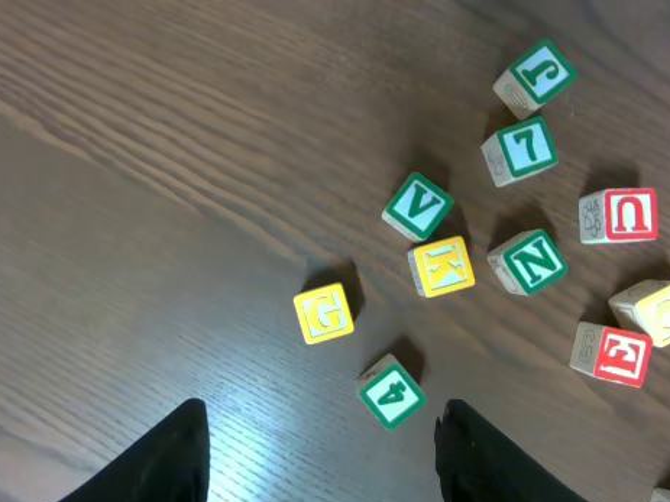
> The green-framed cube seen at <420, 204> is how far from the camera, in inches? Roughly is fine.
11 inches.
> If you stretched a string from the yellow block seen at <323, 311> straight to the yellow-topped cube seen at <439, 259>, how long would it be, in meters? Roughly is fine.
0.07 meters.
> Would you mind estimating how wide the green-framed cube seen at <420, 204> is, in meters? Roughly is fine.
0.03 meters.
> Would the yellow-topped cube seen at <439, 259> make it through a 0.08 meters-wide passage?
Yep.
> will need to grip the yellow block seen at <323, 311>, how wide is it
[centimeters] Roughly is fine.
3 centimeters.
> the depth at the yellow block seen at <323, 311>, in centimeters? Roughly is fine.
28 centimeters.
